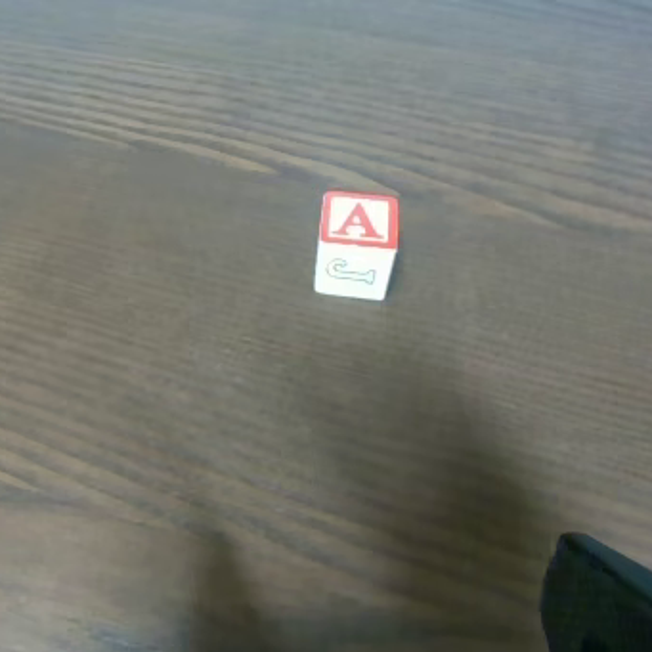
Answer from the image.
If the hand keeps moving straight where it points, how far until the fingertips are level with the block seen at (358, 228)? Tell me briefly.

16.4 cm or so.

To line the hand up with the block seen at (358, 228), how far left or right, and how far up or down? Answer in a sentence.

Jog 4.0 cm to the right and 0.7 cm up.

